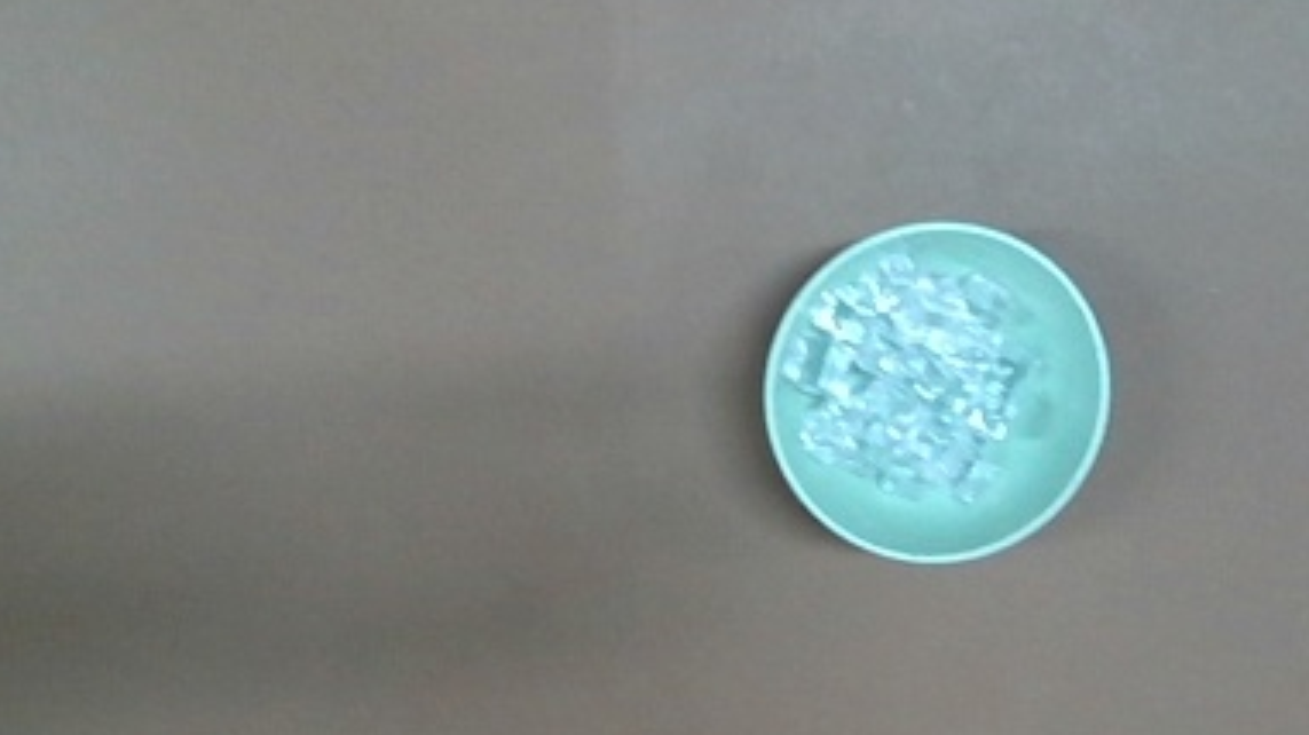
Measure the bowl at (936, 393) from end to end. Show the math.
Real size ≈ 13.7 cm
Edges: (764, 394), (1111, 394)
Apparent size = 1111 − 764 = 347 px
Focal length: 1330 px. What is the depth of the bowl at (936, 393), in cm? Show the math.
Depth = focal length × real size / apparent size = 1330 × 13.7 / 347 = 52.5 cm
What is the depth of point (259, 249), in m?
0.566
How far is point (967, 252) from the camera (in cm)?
52.5
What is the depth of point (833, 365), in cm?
54.2
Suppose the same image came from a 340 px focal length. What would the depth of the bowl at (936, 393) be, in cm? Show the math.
Depth = focal length × real size / apparent size = 340 × 13.7 / 347 = 13.4 cm
